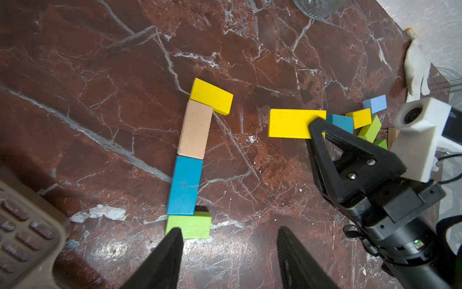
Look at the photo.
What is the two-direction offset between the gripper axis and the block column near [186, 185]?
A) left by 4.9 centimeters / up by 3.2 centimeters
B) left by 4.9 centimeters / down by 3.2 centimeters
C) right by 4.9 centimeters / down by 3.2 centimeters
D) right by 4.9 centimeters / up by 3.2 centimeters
B) left by 4.9 centimeters / down by 3.2 centimeters
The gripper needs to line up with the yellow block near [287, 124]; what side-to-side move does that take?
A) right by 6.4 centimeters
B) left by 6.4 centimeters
A) right by 6.4 centimeters
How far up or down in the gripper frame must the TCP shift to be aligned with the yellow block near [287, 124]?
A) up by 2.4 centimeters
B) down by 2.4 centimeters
A) up by 2.4 centimeters
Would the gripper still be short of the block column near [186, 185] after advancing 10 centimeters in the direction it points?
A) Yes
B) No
B) No
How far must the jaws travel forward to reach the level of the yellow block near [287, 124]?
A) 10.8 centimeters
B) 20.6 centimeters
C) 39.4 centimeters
A) 10.8 centimeters
